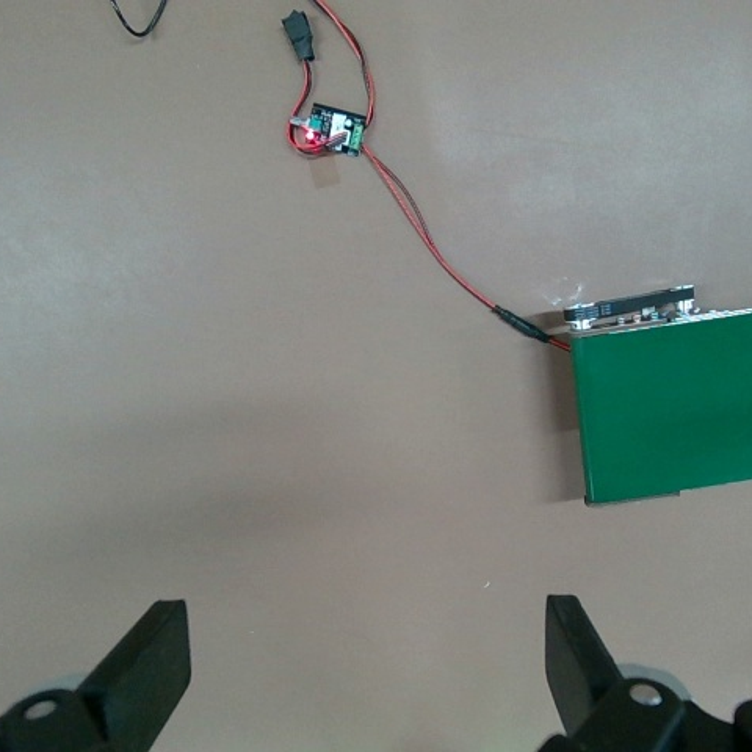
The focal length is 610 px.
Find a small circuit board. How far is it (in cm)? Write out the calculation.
Location: (329, 121)
Edge pixels: (310, 123), (363, 136)
Size in the image = sqrt((363 - 310)**2 + (136 - 123)**2) = 55 px
True size ~ 4.8 cm
Depth = focal length * true size / size in the image = 610 * 4.8 / 55 = 53.2 cm
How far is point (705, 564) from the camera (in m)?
0.62
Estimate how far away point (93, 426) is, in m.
0.59
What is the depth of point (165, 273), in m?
0.57
